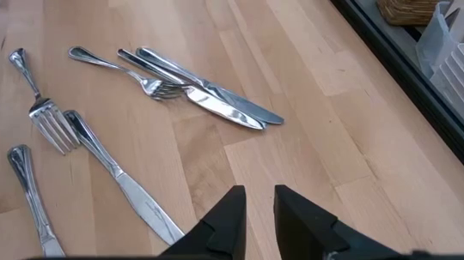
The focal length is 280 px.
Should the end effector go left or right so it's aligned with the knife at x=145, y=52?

left

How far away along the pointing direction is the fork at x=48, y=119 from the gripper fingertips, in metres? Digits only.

0.195

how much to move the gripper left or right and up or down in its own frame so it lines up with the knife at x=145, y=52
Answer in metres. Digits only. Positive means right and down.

-0.125, -0.049

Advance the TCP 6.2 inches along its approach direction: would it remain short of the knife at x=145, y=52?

Yes.

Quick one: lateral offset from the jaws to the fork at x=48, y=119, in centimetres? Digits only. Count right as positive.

-20.8

